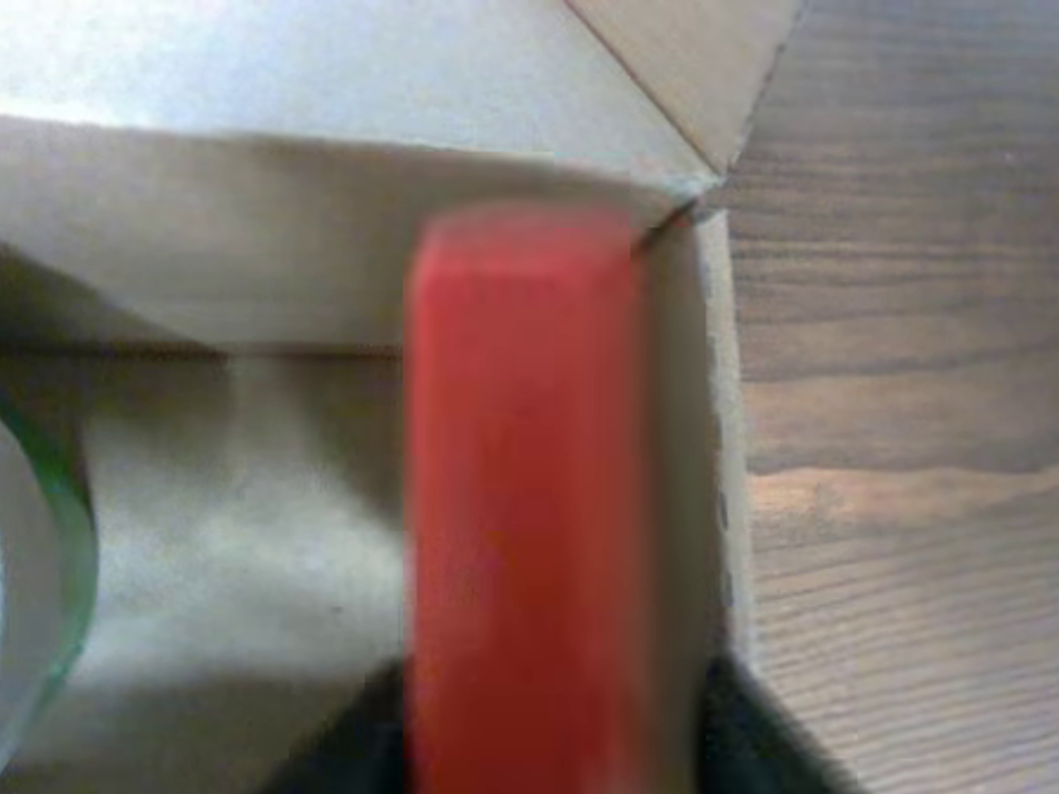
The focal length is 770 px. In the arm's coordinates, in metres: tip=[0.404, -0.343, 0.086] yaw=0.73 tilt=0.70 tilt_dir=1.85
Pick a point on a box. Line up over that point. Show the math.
Box: at (124, 186)
Where the gripper would land: (421, 629)
Gap right in the picture ≈ -0.053 m
Gap up in the picture ≈ 0.059 m
Picture right, in the arm's axes = (cos(yaw), sin(yaw)) = (cos(0.73), sin(0.73)) = (0.745, 0.667)
Picture up, in the arm's axes = (-sin(yaw), cos(yaw)) = (-0.667, 0.745)
Move = gap right × picture right + gap up × picture up = -0.053 × (0.745, 0.667) + 0.059 × (-0.667, 0.745) = (-0.079, 0.009) m
Target = tip + move = (0.404, -0.343) + (-0.079, 0.009) = (0.325, -0.334) m
Length of the move = √((-0.079)² + 0.009²) = 0.080 m
Already lined up (within 0.02 m)? 0.080 ≥ 0.02, so no
